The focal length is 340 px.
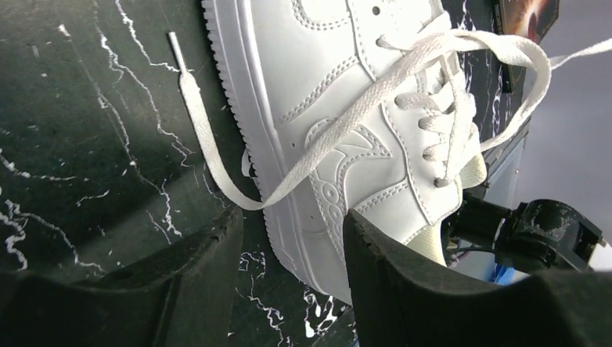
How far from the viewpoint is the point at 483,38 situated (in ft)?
0.496

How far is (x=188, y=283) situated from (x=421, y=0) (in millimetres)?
146

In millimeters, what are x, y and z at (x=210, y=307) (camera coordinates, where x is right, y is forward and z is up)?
(-27, 94, -38)

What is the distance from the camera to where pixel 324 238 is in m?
0.189

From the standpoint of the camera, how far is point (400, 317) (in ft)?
0.223

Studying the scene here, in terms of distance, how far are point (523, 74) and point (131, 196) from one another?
0.589 metres

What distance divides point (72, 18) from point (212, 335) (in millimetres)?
125

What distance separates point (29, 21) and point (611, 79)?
70.0cm

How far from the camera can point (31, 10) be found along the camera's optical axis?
116 millimetres

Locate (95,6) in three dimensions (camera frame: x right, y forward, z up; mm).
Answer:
(-82, 129, 65)

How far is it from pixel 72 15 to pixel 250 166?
0.368 feet

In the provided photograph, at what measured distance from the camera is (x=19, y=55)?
4.59 inches

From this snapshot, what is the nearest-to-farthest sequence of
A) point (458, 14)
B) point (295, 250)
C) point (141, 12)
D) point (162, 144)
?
point (141, 12)
point (162, 144)
point (295, 250)
point (458, 14)

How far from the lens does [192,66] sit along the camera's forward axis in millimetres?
163

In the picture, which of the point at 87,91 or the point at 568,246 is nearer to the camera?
the point at 87,91

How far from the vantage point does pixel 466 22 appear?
35.5cm

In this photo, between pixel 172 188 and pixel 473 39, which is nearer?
pixel 473 39

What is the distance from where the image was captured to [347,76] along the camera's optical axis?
149 millimetres

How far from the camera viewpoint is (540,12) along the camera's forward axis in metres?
0.479

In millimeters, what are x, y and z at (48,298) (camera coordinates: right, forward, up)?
(-29, 37, -14)

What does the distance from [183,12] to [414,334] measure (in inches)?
6.19

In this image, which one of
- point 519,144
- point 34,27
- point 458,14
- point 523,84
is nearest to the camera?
point 34,27

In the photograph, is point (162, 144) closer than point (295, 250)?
Yes
